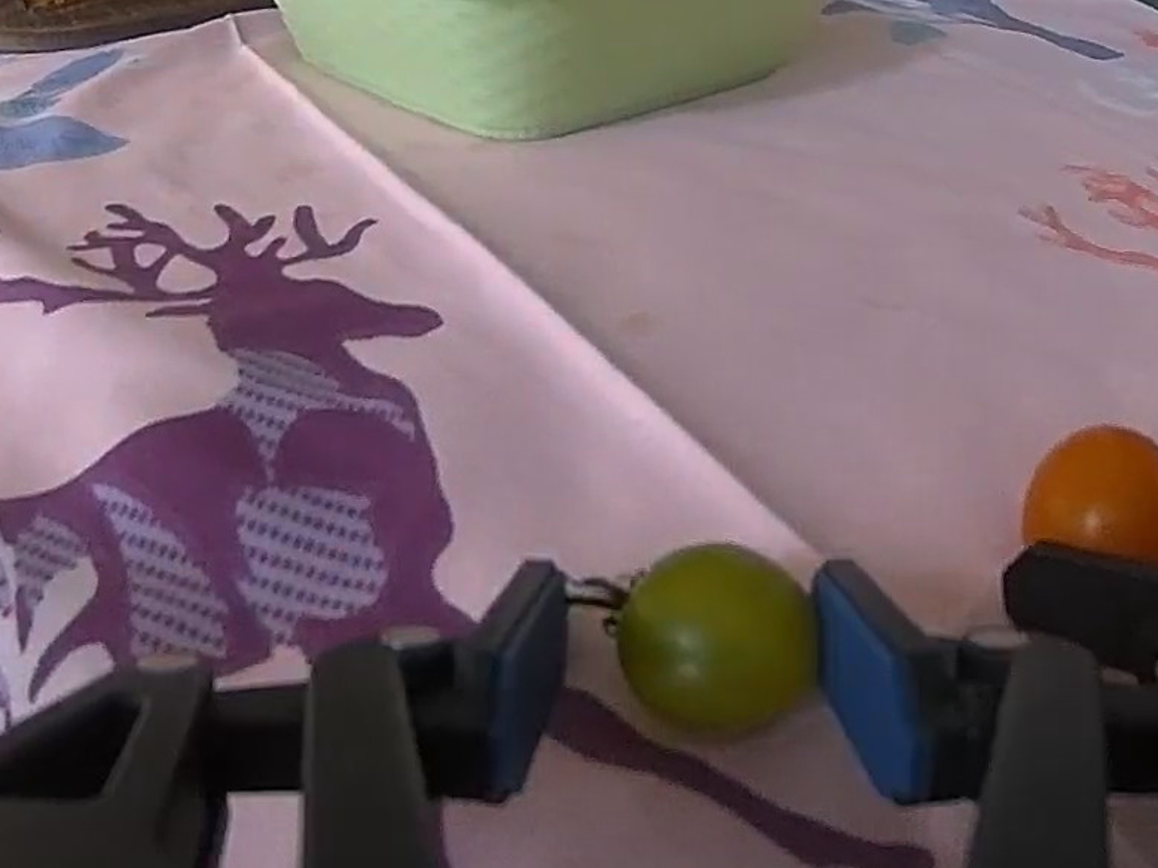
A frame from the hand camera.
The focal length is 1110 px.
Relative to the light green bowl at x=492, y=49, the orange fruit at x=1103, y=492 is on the right in the image.
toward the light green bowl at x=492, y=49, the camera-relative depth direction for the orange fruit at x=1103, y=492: farther
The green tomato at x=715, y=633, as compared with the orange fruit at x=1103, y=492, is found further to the left in the image.
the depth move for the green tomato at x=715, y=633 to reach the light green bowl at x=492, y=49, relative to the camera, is farther
